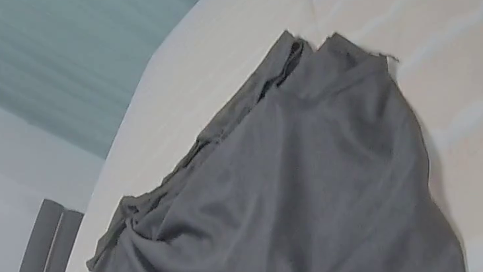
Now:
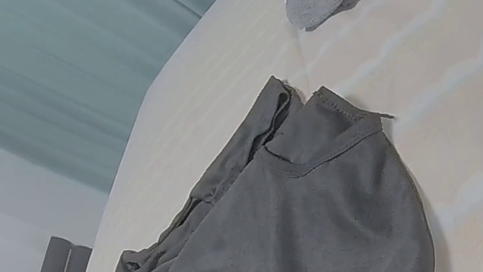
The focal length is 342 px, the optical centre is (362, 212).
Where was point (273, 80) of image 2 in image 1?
[286, 34]
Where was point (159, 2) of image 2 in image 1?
out of view
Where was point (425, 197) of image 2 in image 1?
[423, 123]
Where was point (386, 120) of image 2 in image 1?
[391, 61]
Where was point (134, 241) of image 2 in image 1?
[135, 188]
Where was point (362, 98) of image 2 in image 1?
[370, 45]
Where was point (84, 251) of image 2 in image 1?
[76, 215]
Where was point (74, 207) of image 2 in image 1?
[69, 170]
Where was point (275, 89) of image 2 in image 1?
[287, 41]
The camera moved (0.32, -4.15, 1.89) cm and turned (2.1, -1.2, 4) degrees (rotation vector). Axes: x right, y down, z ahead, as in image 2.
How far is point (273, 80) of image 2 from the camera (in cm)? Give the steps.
Match in image 1: (286, 34)
Lens distortion: too large to triangulate
Depth ≈ 35.3 cm
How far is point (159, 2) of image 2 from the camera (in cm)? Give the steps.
Match in image 1: out of view, so can't triangulate
Depth ≈ 129.2 cm
